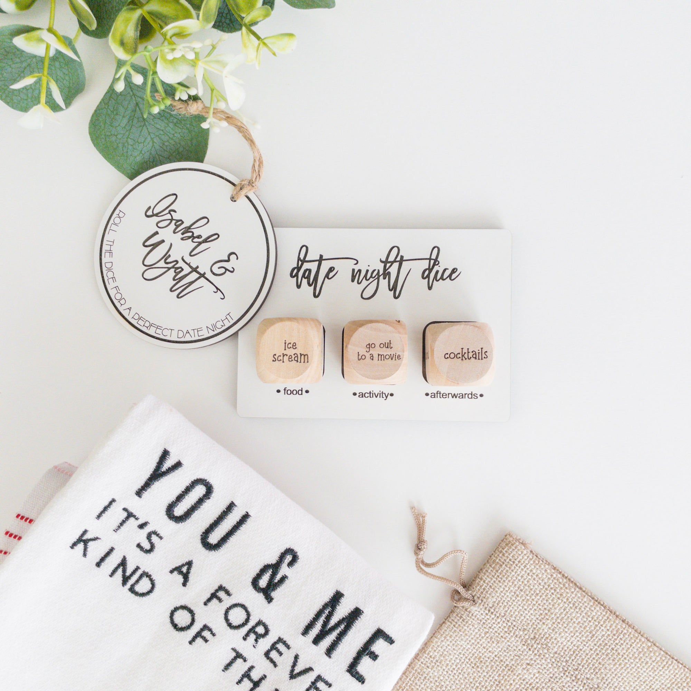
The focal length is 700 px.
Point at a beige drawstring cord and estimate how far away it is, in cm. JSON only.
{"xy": [423, 565], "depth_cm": 29.0}
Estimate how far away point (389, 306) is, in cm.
29.0
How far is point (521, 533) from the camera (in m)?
0.293
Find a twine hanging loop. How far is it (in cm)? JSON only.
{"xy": [245, 134], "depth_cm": 28.3}
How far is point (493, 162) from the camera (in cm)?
29.4
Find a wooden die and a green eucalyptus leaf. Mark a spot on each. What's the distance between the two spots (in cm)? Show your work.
Wooden die: at (458, 353), depth ~ 27.1 cm
Green eucalyptus leaf: at (143, 132), depth ~ 29.0 cm
Gap in the image plane ~ 15.6 cm
Depth gap = 29.0 - 27.1 = 1.9 cm
Distance = sqrt(gap in the image plane**2 + depth gap**2) = sqrt(15.6**2 + 1.9**2) = 15.7 cm
